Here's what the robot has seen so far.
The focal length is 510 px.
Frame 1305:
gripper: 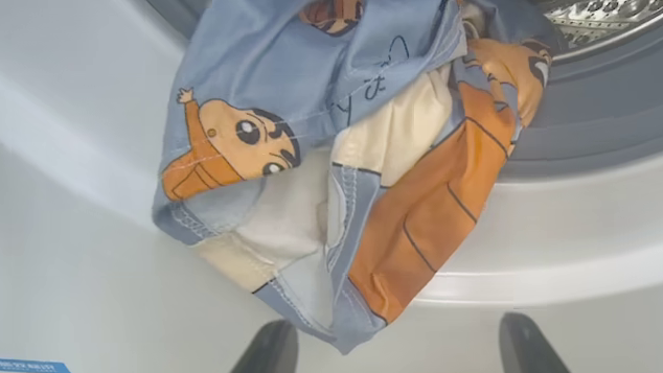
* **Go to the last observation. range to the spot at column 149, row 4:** 19.4 centimetres.
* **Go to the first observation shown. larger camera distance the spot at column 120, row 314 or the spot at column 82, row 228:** The spot at column 120, row 314.
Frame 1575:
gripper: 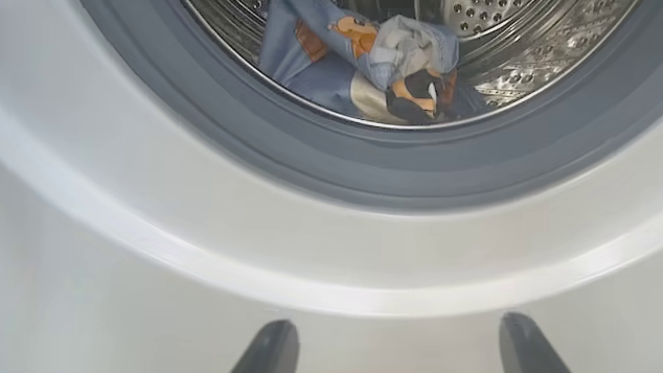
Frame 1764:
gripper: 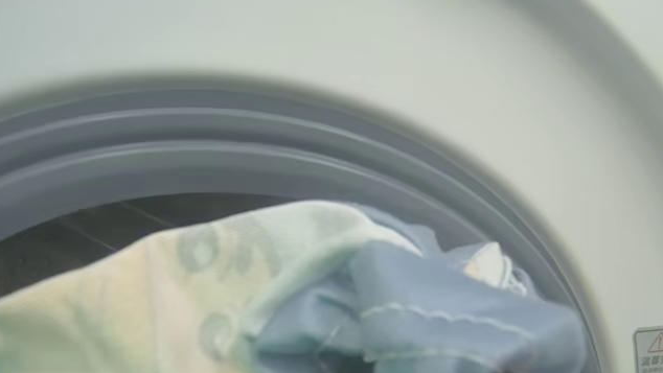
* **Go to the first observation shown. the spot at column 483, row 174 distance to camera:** 20.9 centimetres.
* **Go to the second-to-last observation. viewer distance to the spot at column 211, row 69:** 27.2 centimetres.
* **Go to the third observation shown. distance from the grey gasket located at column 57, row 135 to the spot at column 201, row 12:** 5.2 centimetres.
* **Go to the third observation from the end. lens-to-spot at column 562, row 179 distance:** 23.7 centimetres.
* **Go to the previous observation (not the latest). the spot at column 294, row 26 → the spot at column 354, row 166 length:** 14.7 centimetres.
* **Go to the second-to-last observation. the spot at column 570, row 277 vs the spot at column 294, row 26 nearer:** The spot at column 570, row 277.
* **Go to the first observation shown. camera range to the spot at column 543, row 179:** 23.8 centimetres.
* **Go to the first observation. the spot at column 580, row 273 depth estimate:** 26.4 centimetres.
